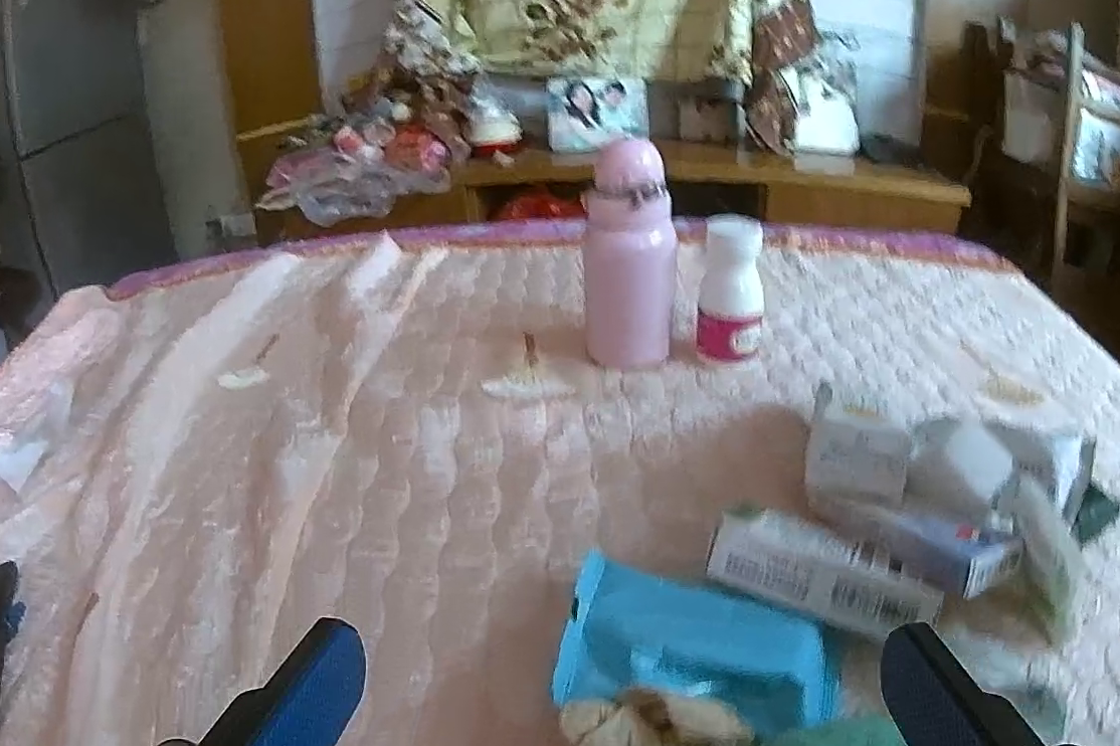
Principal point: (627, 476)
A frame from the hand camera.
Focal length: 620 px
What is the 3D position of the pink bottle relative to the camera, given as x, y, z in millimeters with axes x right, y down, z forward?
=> (4, -142, 403)
